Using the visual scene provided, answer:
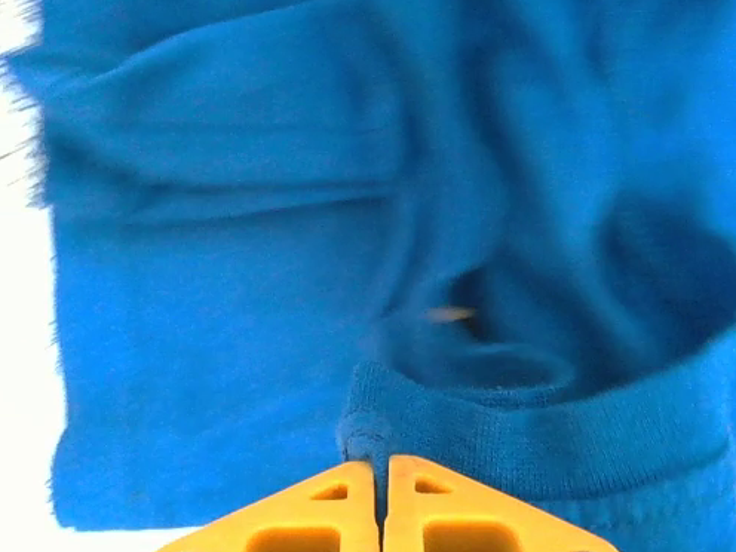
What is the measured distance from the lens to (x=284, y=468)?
0.558 feet

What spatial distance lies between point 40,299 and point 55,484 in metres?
0.057

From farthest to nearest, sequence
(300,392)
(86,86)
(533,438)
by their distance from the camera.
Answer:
(300,392) > (86,86) > (533,438)

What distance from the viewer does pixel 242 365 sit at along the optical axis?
16.7 cm

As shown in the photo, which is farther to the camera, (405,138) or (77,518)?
(77,518)

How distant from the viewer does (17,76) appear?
0.505 feet

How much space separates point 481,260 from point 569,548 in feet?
0.301

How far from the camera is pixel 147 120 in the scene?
0.149m

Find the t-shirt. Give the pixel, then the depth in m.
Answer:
(273,211), 0.158 m

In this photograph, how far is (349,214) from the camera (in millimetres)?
157

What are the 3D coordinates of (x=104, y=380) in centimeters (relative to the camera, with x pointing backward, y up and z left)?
(-16.9, -3.0, 7.6)

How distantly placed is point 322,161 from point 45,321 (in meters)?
0.094

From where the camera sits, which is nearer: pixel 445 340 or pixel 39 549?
pixel 445 340

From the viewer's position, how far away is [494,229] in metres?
0.147

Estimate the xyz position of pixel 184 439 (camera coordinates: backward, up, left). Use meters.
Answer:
(-0.170, -0.048, 0.053)

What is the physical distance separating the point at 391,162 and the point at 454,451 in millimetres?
80

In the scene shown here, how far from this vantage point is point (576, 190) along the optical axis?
0.138m

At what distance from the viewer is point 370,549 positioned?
2.57 inches
